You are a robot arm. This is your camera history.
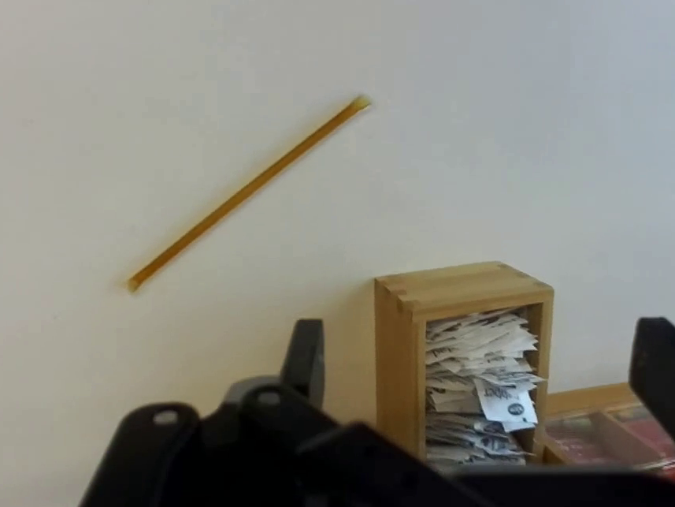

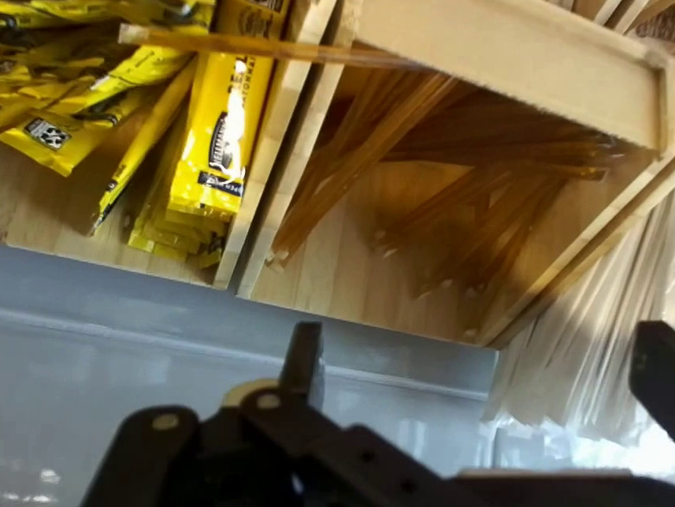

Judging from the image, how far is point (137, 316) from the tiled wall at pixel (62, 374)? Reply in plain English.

The real-world distance between point (137, 316) and the tiled wall at pixel (62, 374) is approximately 4.9cm.

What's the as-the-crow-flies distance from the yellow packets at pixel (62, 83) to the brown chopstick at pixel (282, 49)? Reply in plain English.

The 3D distance between the yellow packets at pixel (62, 83) and the brown chopstick at pixel (282, 49) comes to 8.7cm.

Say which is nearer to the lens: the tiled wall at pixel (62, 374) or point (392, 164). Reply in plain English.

Of point (392, 164) and the tiled wall at pixel (62, 374), the one nearer the lens is the tiled wall at pixel (62, 374).

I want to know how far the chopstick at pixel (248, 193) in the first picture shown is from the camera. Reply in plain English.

Measured from the camera, the chopstick at pixel (248, 193) in the first picture shown is 32.1cm away.

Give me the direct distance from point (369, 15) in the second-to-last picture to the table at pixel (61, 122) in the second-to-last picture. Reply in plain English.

The distance of point (369, 15) in the second-to-last picture from the table at pixel (61, 122) in the second-to-last picture is about 16.7cm.

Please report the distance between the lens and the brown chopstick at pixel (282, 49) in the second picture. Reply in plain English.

The brown chopstick at pixel (282, 49) in the second picture sits 20.7cm from the camera.

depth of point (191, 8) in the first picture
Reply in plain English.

The camera's distance to point (191, 8) in the first picture comes out to 29.2cm.

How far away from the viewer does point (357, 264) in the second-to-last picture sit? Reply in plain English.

The distance between the lens and point (357, 264) in the second-to-last picture is 35.2cm.

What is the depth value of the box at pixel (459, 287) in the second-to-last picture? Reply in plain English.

As far as I can tell, the box at pixel (459, 287) in the second-to-last picture is 33.5cm from the camera.

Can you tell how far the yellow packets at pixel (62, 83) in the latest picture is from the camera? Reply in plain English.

The yellow packets at pixel (62, 83) in the latest picture lies at roughly 22.8cm from the camera.

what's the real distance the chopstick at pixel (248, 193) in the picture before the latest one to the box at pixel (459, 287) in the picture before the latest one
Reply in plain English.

The direct distance between the chopstick at pixel (248, 193) in the picture before the latest one and the box at pixel (459, 287) in the picture before the latest one works out to 13.2cm.

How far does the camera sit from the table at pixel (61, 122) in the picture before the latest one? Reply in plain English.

Along the camera's viewing axis, the table at pixel (61, 122) in the picture before the latest one is 29.0cm out.

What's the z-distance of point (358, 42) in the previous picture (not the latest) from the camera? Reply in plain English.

Seen from the camera, point (358, 42) in the previous picture (not the latest) lies at a depth of 31.7cm.

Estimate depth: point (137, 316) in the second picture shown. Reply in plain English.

The scene depth at point (137, 316) in the second picture shown is 34.1cm.

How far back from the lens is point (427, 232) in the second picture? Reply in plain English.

In camera coordinates, point (427, 232) in the second picture has a depth of 36.7cm.

